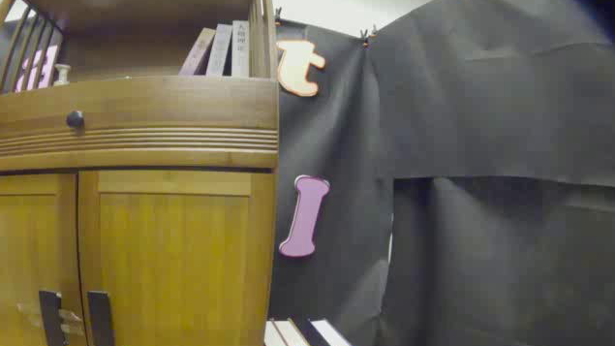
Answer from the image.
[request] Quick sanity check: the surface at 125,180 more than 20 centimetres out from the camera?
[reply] yes
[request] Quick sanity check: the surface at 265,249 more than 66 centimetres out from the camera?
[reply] no
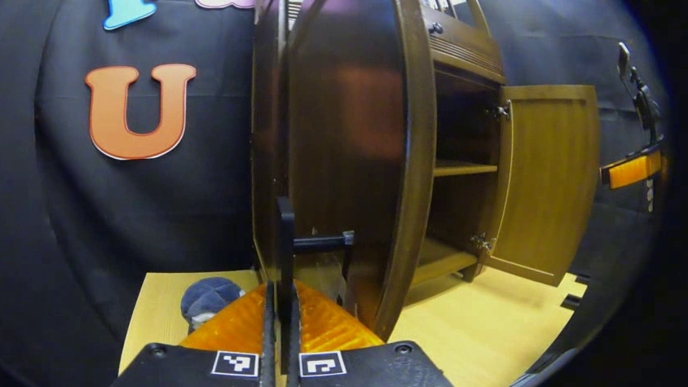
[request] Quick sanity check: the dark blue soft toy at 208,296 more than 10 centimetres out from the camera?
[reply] yes
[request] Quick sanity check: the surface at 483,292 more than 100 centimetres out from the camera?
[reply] no
